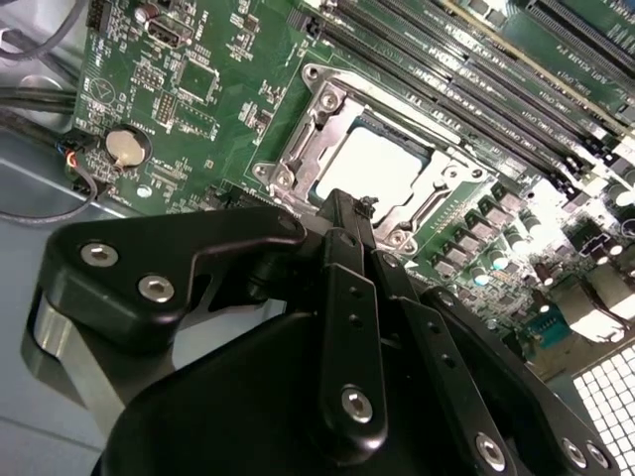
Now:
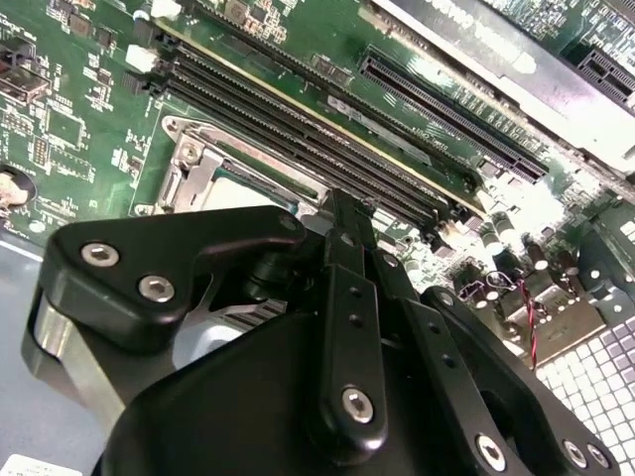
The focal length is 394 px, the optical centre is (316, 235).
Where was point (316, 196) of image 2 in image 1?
[447, 148]
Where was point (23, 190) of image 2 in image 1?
[142, 149]
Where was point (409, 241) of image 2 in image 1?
[531, 196]
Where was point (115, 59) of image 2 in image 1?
[266, 4]
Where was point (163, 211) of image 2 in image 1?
[286, 168]
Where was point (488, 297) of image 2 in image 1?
[612, 251]
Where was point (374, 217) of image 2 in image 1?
[500, 171]
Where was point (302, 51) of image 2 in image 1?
out of view
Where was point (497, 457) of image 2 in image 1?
on the gripper
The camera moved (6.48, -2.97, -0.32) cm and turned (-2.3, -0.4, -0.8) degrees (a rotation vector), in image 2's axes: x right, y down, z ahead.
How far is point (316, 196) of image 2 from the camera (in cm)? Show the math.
In image 1: (447, 148)
Lens distortion: small
Corrected for the turn = (447, 148) rotated by (2.3, 0.4, 0.8) degrees = (453, 133)
Parallax in x = 453 - 316 = 137 px
Pixels from centre = 453 - 316 = 137 px
Depth = (focal length * move right - pixels from centre * move ahead) / parallax = (394 * 6.48 - 137 * (-0.32)) / 137 = (2553.12 - (-43.84)) / 137 = 2596.96 / 137 = 19.0 cm
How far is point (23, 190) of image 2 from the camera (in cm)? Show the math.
In image 1: (142, 149)
Lens distortion: small
Corrected for the turn = (142, 149) rotated by (2.3, 0.4, 0.8) degrees = (145, 130)
Parallax in x = 145 - 23 = 122 px
Pixels from centre = 145 - 316 = -171 px
Depth = (focal length * move right - pixels from centre * move ahead) / parallax = (394 * 6.48 - (-171) * (-0.32)) / 122 = (2553.12 - 54.72) / 122 = 2498.4 / 122 = 20.5 cm
